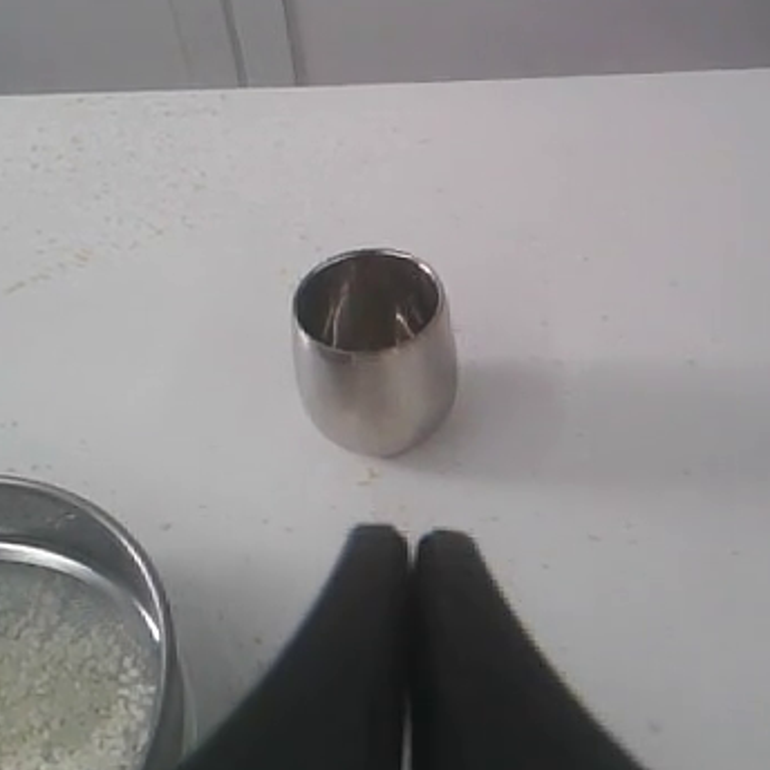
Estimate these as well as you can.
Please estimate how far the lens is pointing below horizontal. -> 47 degrees
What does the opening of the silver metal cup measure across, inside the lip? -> 0.061 m
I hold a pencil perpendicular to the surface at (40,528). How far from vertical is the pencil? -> 83 degrees
